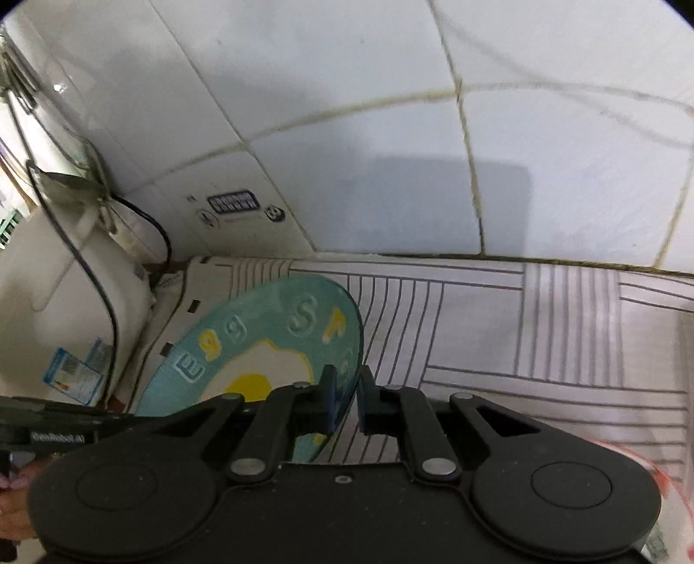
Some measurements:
Input: Pick the farther one: the surface at (579, 424) or the surface at (535, 491).
Output: That's the surface at (579, 424).
Input: Estimate the distance between the camera and the surface at (512, 61).
Output: I'd say 4.3 in.
Input: Not the pixel distance, the real one: how far is the surface at (170, 318) from the surface at (512, 61)?
Output: Close to 15.3 in.
Input: Give the depth of the surface at (170, 318) relative to the camera.
Output: It's 13.3 in away.
Input: please estimate depth for the surface at (356, 437)
Output: I'd say 7.4 in.
